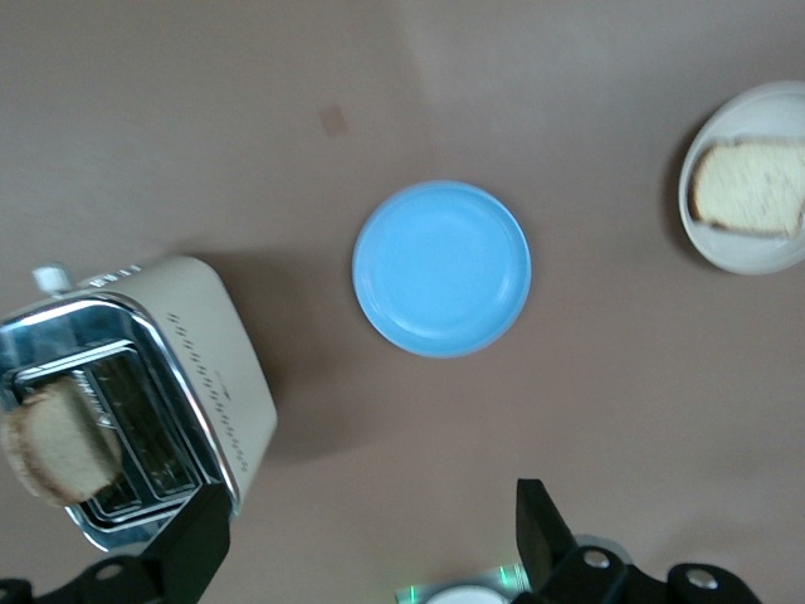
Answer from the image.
A speaker who always confuses left and right asks for 'the right one' of the toaster at x=152, y=342 and the slice at x=747, y=189 in this picture. Which do they actually want, the slice at x=747, y=189 or the toaster at x=152, y=342?
A) the slice B) the toaster
=> B) the toaster
If the wrist camera were aimed at the toaster at x=152, y=342, which way should it pan to aim at the slice at x=747, y=189, left or right?
A) left B) right
=> B) right
Compared with the slice at x=747, y=189, does the toaster at x=152, y=342 have more room between it and the photo's bottom edge?
A) yes B) no
=> B) no
If a gradient fades the image to black at its top edge, which of the slice at x=747, y=189 or the toaster at x=152, y=342 would be dimmed more?
A) the slice B) the toaster
=> A) the slice
